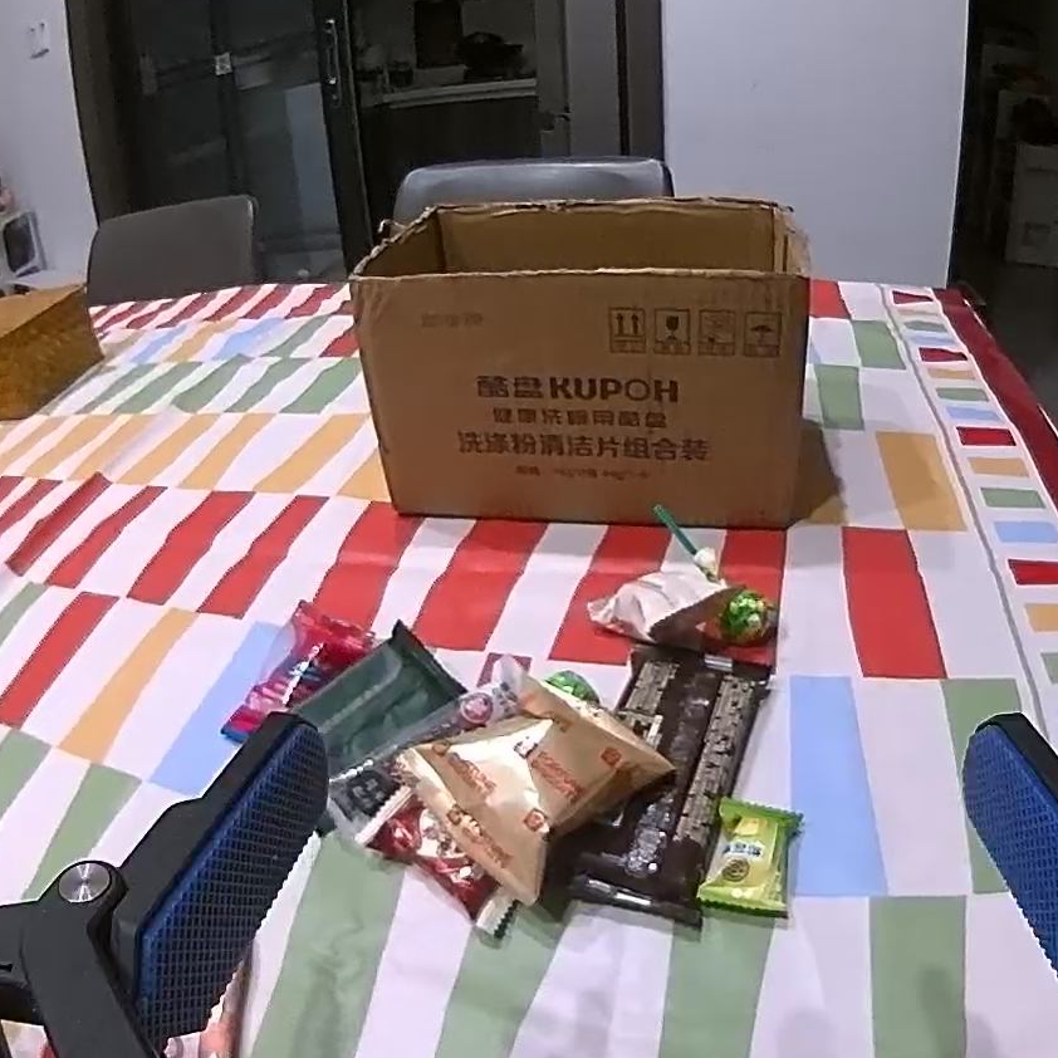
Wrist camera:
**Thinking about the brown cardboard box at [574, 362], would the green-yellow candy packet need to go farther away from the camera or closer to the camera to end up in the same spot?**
farther

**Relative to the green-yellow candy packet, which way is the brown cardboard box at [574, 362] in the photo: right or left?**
left

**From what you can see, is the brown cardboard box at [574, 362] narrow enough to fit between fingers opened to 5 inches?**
no

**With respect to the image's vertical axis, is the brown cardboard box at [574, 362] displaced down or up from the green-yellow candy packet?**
up

